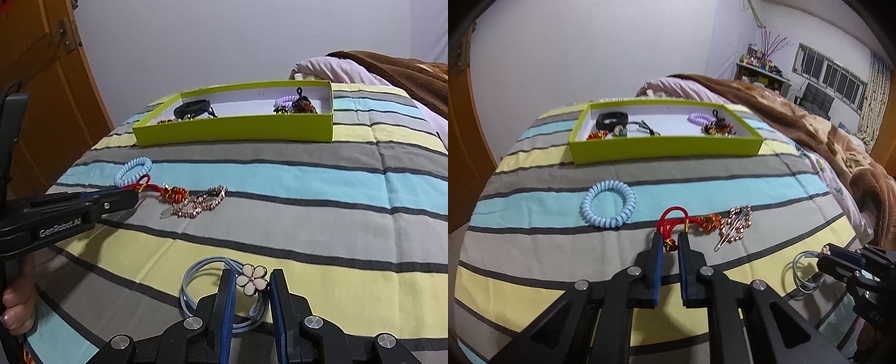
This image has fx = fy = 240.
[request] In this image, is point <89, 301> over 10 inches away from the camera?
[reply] no
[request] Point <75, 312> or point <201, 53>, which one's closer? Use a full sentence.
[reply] Of point <201, 53> and point <75, 312>, the shallower in depth is point <75, 312>.
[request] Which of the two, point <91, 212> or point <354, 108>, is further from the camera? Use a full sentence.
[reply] Comparing how far point <91, 212> and point <354, 108> are from the camera, the farther is point <354, 108>.
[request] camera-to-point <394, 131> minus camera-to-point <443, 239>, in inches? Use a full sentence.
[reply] In this image, point <394, 131> is behind point <443, 239> by roughly 4.6 inches.
